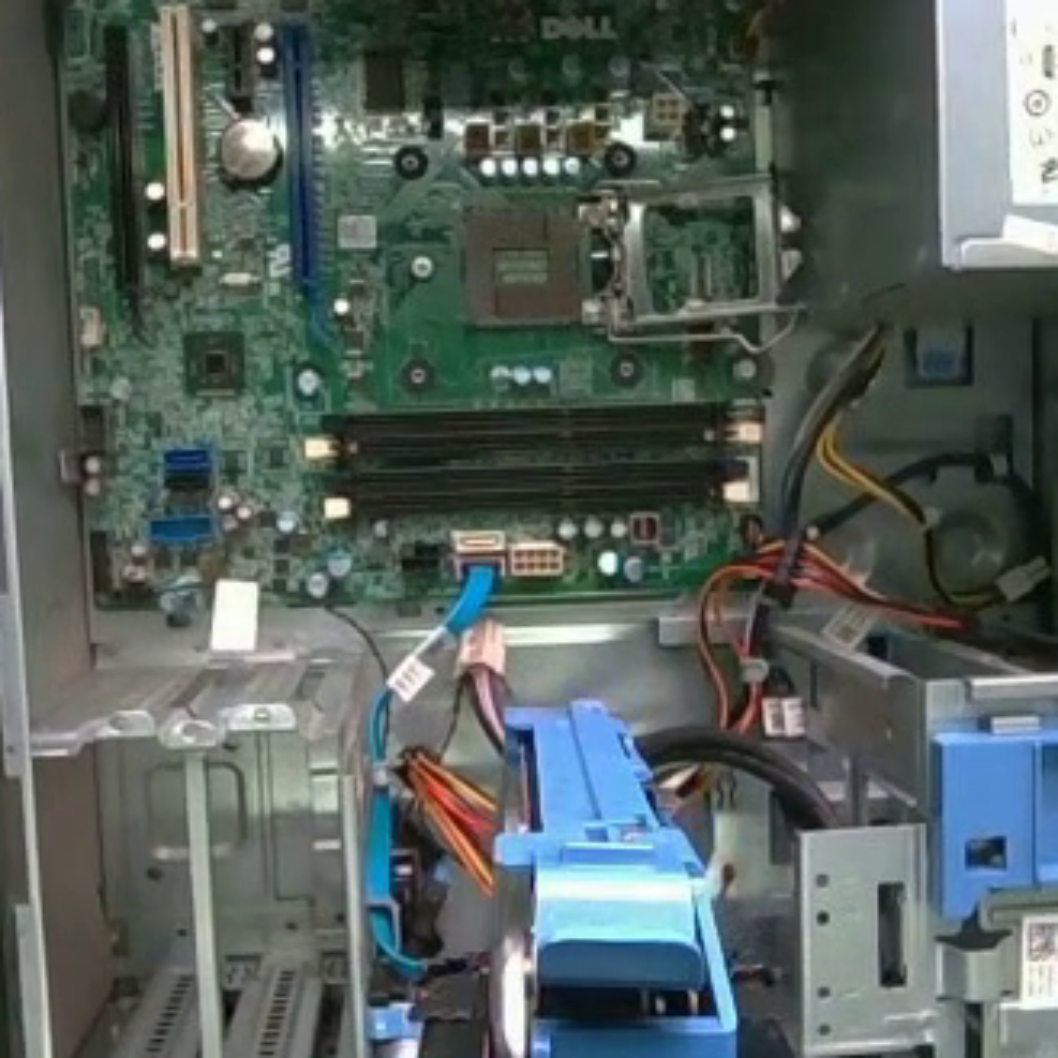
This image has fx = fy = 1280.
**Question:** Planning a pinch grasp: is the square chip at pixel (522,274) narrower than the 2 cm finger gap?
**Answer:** no

